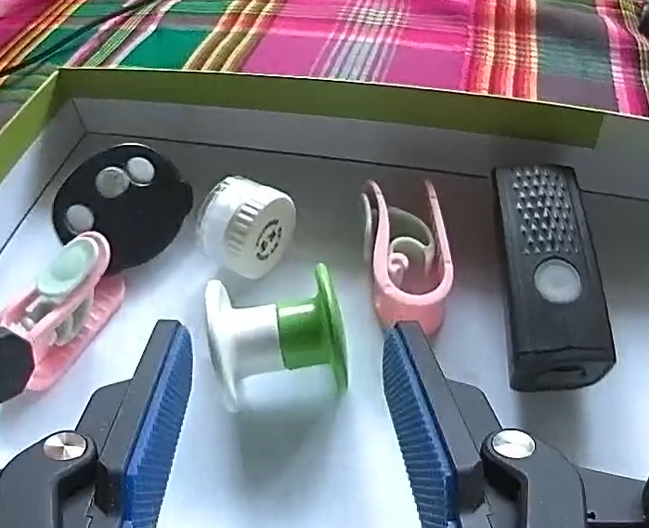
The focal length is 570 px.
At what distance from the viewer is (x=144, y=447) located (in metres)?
0.08

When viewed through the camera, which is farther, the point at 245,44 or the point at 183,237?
the point at 245,44

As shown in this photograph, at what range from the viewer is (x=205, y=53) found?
0.835 ft

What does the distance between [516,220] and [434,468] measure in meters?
0.09

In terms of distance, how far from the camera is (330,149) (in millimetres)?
197

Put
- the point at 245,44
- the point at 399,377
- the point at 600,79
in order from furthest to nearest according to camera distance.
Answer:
the point at 245,44 → the point at 600,79 → the point at 399,377

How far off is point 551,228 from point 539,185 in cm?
1.5

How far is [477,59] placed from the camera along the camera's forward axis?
0.23 meters

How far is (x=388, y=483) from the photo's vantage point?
136 millimetres

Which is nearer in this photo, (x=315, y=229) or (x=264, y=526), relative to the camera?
(x=264, y=526)

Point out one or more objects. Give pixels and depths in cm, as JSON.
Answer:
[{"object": "pink curled clip", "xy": [408, 261], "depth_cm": 15.5}, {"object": "black remote", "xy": [551, 276], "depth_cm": 14.0}, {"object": "mint button", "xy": [68, 266], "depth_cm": 15.7}, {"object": "black disc", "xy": [122, 204], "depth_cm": 17.2}, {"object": "white ribbed cap", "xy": [250, 227], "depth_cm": 15.6}, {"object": "green-and-white spool", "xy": [278, 332], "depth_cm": 13.7}]

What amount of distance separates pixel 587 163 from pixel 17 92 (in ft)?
0.88

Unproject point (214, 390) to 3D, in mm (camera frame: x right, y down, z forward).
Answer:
(-30, 36, 155)

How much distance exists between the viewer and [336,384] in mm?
144

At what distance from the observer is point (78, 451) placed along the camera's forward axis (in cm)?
7.8

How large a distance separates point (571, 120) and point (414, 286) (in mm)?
71

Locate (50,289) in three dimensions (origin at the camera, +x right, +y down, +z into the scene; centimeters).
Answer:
(-7.8, 0.9, 15.1)

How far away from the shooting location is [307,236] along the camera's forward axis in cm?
18.3
